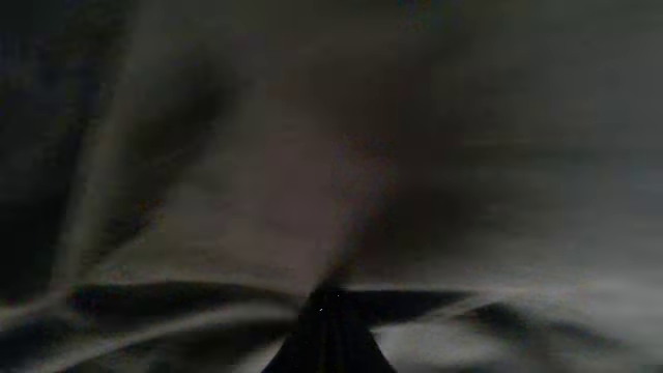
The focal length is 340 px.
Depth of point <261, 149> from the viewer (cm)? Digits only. 8.3
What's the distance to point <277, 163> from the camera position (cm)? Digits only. 8.5
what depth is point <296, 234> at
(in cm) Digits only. 9.5
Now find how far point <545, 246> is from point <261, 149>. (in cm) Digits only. 7.9
